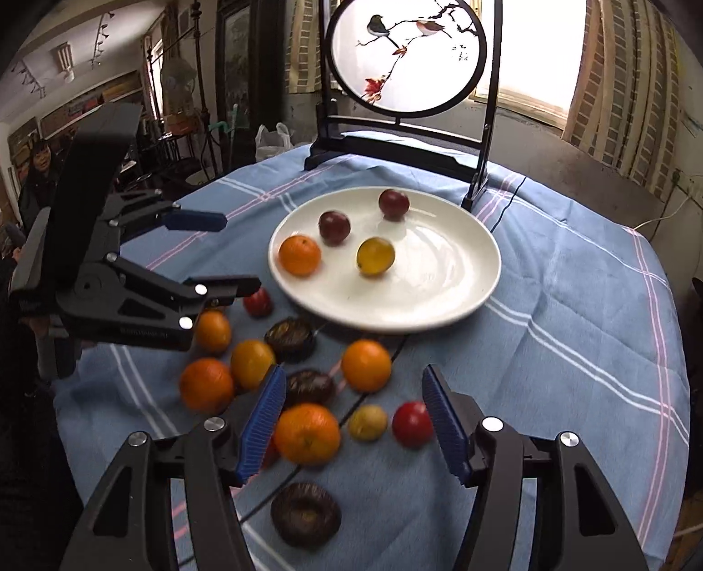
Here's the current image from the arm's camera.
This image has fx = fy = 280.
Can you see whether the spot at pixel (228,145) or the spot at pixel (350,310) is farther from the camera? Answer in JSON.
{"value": "spot at pixel (228,145)"}
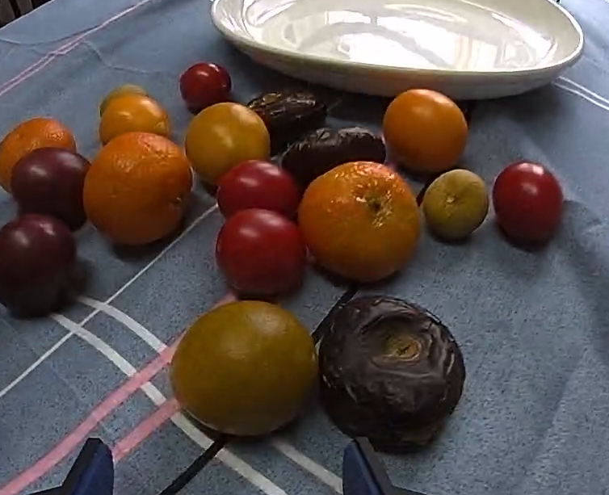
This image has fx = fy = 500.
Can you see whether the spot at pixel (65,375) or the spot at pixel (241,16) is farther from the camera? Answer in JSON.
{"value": "spot at pixel (241,16)"}
